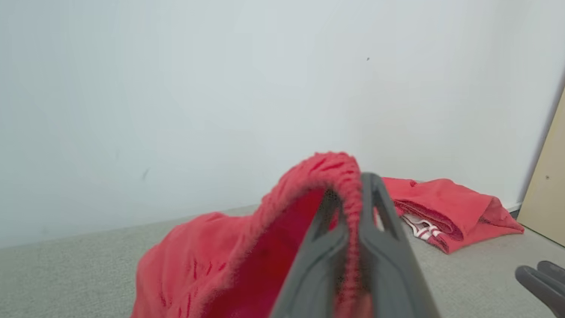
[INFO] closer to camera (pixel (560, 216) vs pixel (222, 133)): Pixel (222, 133)
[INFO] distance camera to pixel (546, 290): 19 cm
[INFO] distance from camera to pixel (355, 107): 72 cm
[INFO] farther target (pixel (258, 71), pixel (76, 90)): Pixel (258, 71)
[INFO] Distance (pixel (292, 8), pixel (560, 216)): 105 cm
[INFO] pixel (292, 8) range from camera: 60 cm
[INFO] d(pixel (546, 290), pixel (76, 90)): 55 cm
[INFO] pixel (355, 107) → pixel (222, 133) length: 27 cm
